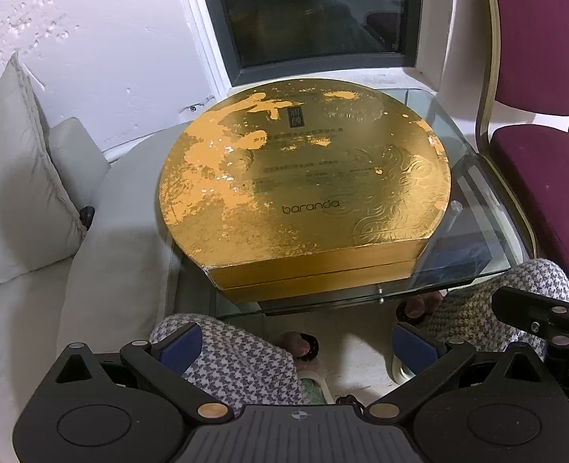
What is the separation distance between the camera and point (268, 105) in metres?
0.402

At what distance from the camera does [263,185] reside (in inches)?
12.52

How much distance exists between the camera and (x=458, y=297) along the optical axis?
40.7cm

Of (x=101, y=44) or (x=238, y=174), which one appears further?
(x=101, y=44)

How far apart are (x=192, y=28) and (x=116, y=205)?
0.364m

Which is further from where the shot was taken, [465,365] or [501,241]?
[501,241]

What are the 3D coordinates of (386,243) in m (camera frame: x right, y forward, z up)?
(0.097, 0.268, -0.011)

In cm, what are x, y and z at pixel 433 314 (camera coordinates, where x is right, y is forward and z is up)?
(29.7, 51.4, -16.2)

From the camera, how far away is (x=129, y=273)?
0.385 metres

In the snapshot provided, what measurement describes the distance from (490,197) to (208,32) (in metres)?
0.655

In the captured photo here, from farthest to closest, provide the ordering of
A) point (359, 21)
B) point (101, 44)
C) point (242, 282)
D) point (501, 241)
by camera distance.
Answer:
point (359, 21)
point (101, 44)
point (501, 241)
point (242, 282)

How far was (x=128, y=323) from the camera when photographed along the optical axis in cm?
34.5

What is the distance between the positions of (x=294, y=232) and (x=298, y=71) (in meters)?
0.544

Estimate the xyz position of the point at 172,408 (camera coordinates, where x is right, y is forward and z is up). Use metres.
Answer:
(-0.027, 0.055, -0.040)

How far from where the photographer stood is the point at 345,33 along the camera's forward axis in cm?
58.5

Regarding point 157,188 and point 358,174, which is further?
point 157,188

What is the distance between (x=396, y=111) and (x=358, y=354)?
1.885 ft

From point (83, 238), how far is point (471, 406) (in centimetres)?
66.0

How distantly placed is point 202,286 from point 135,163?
0.314 meters

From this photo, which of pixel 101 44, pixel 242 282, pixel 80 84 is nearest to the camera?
pixel 242 282

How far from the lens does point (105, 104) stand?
1.776 feet

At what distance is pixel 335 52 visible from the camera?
0.631 meters

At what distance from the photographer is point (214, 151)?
360 millimetres
